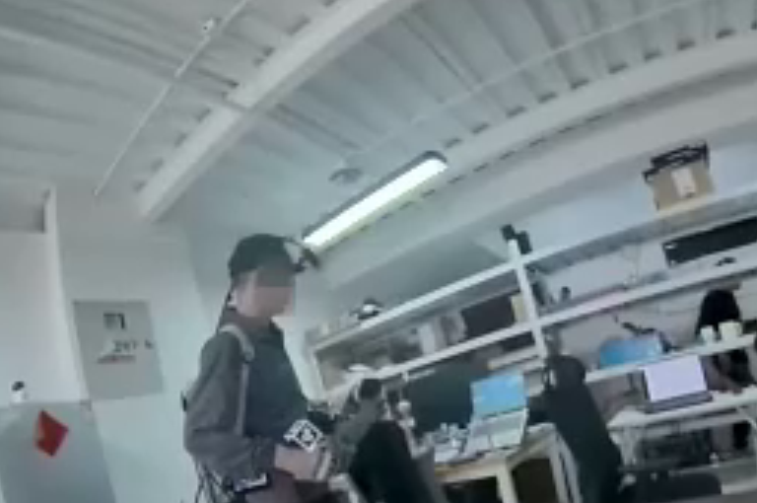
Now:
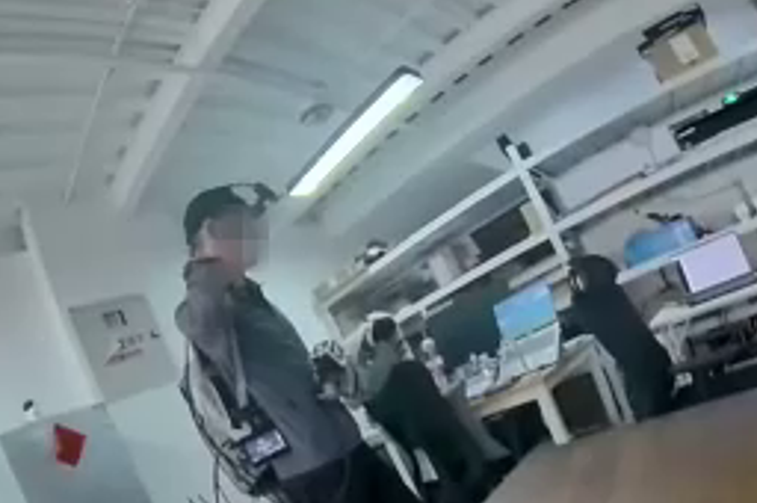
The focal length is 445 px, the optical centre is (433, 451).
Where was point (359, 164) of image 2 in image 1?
[371, 224]
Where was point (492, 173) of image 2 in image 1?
[491, 259]
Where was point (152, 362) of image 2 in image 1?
[141, 370]
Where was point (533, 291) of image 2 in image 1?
[509, 375]
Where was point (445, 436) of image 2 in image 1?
[407, 495]
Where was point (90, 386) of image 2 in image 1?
[78, 380]
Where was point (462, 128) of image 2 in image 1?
[472, 213]
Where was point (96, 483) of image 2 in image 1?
[68, 477]
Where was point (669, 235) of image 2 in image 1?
[640, 345]
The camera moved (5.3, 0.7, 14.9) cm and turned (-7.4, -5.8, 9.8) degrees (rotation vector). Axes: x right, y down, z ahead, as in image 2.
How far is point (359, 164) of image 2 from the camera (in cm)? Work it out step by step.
Match in image 1: (371, 224)
Lens distortion: too large to triangulate
Estimated depth ≈ 341.4 cm
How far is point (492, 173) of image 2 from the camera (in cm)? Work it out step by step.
Match in image 1: (491, 259)
Lens distortion: too large to triangulate
Estimated depth ≈ 379.0 cm
